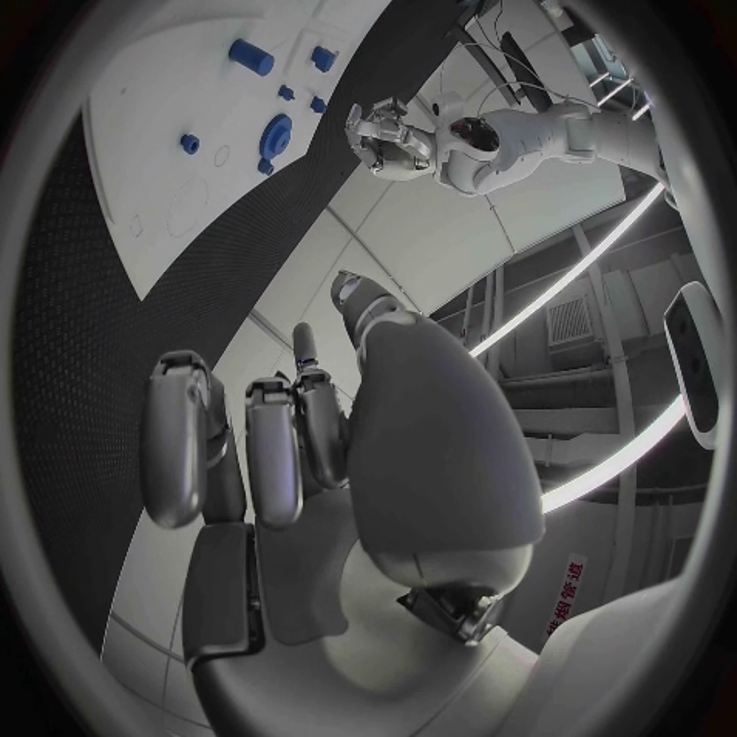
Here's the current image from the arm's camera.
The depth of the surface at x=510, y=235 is 1.29m.
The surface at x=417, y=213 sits 1.37m from the camera.
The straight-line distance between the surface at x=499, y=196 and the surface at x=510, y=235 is 0.26m.
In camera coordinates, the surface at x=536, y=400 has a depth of 2.22m.
